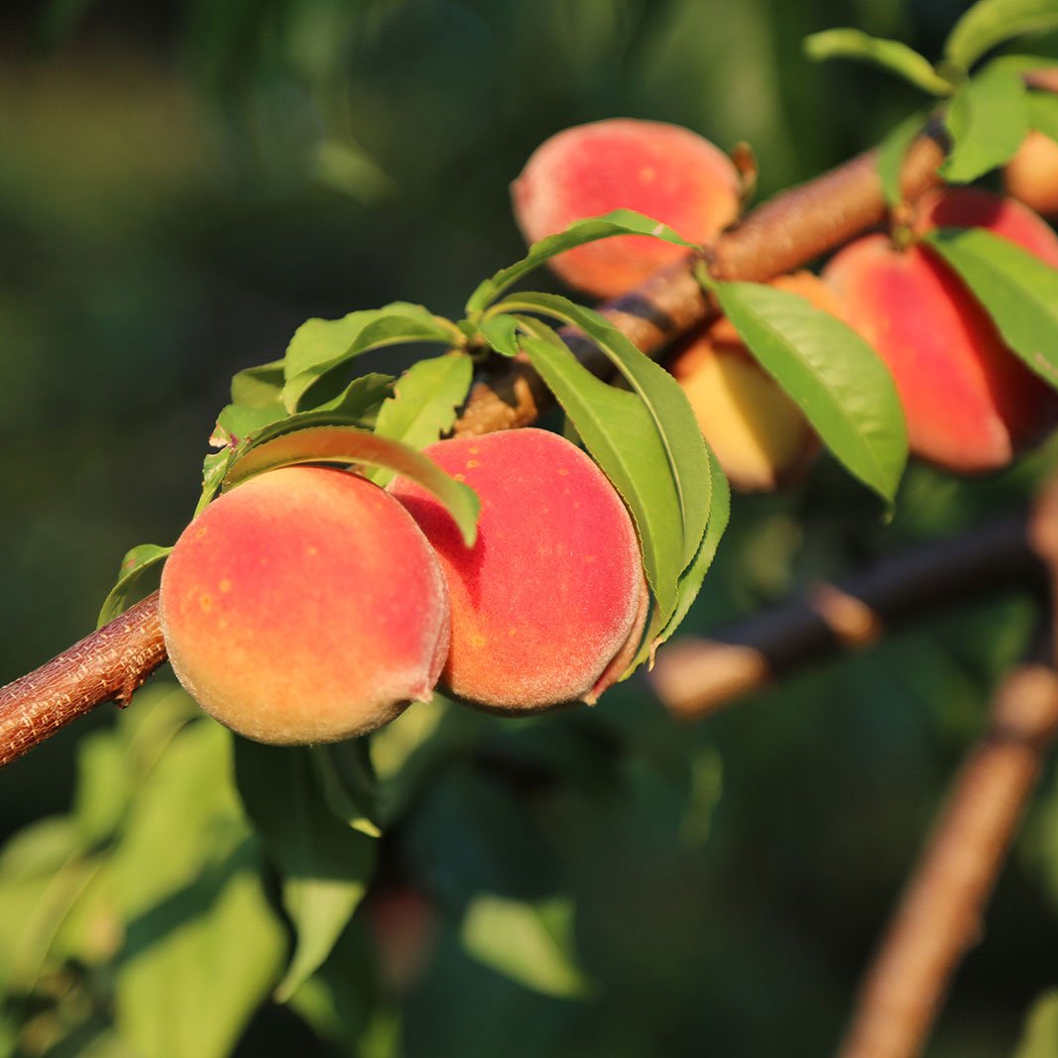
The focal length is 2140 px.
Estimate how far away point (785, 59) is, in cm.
70.0
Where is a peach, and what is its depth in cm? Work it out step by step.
Location: (305, 606)
Edges: (163, 590), (448, 626)
Size in pixels = √((448 − 163)² + (626 − 590)²) = 287 px
Real size ≈ 5.6 cm
Distance = focal length × real size ÷ size in pixels = 2140 × 5.6 ÷ 287 = 41.8 cm
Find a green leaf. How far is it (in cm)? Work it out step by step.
Location: (305, 851)
Edges: (274, 746), (327, 955)
Size in pixels = √((327 − 274)² + (955 − 746)²) = 216 px
Real size ≈ 5.4 cm
Distance = focal length × real size ÷ size in pixels = 2140 × 5.4 ÷ 216 = 53.5 cm
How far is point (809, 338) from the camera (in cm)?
47.8
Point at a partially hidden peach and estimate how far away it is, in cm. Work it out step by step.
Location: (951, 335)
Edges: (916, 208), (989, 468)
Size in pixels = √((989 − 916)² + (468 − 208)²) = 270 px
Real size ≈ 6.7 cm
Distance = focal length × real size ÷ size in pixels = 2140 × 6.7 ÷ 270 = 53.1 cm
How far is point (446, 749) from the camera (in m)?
0.636
